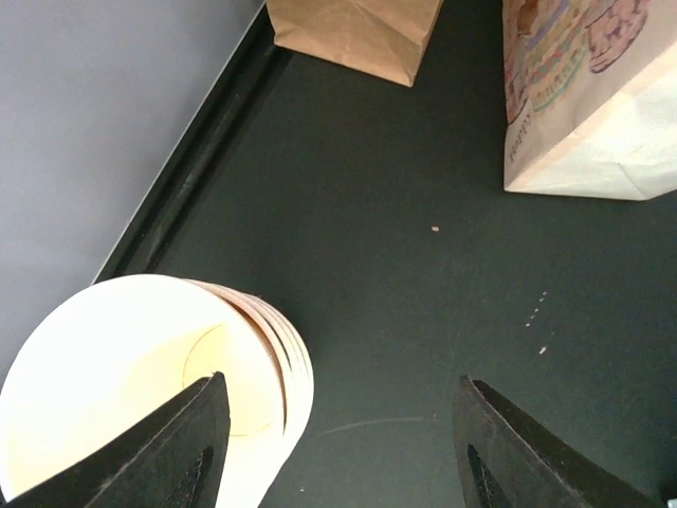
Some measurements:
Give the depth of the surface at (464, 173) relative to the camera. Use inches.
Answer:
Its depth is about 12.6 inches.
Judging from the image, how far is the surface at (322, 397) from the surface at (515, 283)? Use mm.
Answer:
About 165 millimeters.
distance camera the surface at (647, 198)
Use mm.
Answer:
Close to 303 millimeters.
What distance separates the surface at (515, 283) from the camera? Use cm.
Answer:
The camera is 30.6 centimeters from the surface at (515, 283).
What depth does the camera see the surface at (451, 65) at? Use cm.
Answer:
33.5 centimeters from the camera.
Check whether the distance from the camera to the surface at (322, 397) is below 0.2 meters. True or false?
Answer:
false
